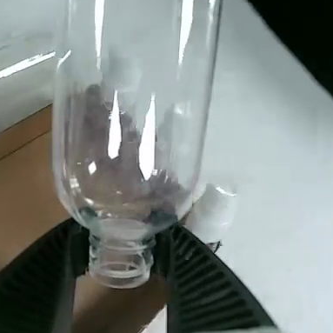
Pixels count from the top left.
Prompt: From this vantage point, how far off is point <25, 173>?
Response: 30.3 centimetres, roughly.

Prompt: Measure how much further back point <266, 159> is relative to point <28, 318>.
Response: 32.7 centimetres behind.

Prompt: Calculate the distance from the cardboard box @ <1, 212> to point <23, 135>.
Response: Best guess: 6.1 centimetres.

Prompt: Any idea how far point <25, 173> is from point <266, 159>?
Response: ~23.8 centimetres

